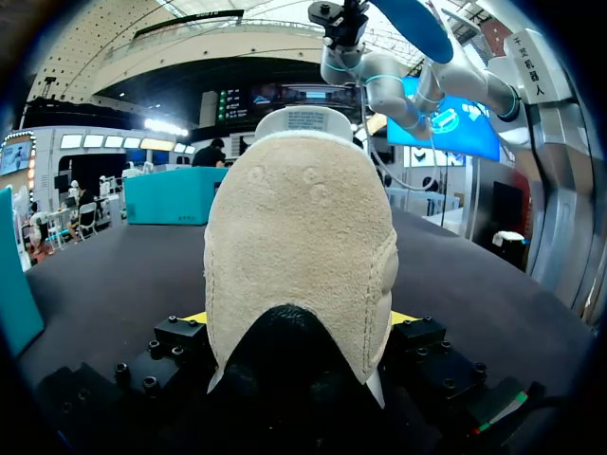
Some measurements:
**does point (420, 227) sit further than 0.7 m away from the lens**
No.

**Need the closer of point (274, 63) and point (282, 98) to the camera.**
Point (274, 63), I think.

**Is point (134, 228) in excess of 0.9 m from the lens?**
No.

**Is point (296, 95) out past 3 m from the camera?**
Yes.

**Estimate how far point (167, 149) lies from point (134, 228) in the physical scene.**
My estimate is 6.43 m.

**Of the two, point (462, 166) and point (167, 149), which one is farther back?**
Point (167, 149) sits farther back.

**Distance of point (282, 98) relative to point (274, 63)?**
Straight line: 1.14 m.

